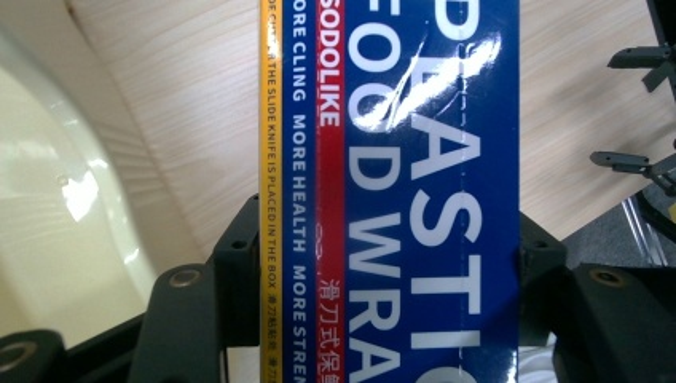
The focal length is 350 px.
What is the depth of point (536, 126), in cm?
37.9
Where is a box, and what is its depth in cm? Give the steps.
Position in the image: (391, 192)
Opposite edges: (260, 191), (518, 191)
Apparent span = 518 − 260 = 258 px
Actual span ≈ 5.5 cm
Distance = focal length × actual span ÷ apparent span = 350 × 5.5 ÷ 258 = 7.5 cm
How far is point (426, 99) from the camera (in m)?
0.073
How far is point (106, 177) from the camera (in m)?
0.164
